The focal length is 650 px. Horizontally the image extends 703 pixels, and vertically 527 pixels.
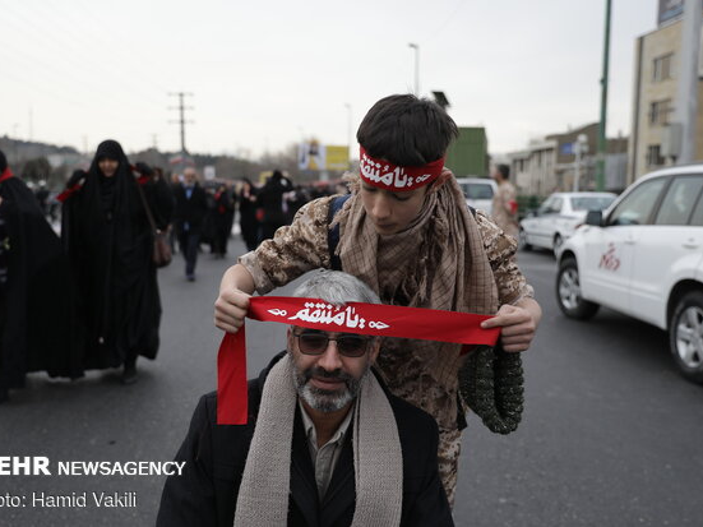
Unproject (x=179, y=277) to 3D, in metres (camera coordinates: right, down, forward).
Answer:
(-3.27, 0.27, 12.24)

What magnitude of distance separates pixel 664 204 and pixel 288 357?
17.9 feet

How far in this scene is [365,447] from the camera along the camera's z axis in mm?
2030

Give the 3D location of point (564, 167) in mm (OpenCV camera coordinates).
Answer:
(22680, -10193, 69344)

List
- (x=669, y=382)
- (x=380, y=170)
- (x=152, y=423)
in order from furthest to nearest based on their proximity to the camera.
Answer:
(x=669, y=382), (x=152, y=423), (x=380, y=170)

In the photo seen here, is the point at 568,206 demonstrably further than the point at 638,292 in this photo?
Yes

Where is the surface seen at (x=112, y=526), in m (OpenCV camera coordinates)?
(-1.19, 1.31, 3.22)

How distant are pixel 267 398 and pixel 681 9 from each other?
14174 millimetres

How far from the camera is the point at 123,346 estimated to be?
18.1 feet

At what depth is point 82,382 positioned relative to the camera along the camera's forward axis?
18.4 feet

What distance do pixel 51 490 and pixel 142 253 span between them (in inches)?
99.2

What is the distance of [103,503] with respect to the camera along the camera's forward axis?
3.46 m

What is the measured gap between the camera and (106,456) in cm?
403

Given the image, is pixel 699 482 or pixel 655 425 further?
pixel 655 425

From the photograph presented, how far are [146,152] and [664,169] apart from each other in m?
70.5

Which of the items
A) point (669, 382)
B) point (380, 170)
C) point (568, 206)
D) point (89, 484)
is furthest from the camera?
point (568, 206)

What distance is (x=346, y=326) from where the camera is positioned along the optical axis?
2029mm

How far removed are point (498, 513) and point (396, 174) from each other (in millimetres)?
2290

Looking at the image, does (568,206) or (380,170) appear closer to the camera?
(380,170)

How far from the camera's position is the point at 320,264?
2.26 meters

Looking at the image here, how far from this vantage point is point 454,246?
2021 mm

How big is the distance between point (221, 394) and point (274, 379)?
0.62 feet

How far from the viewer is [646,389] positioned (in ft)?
18.2
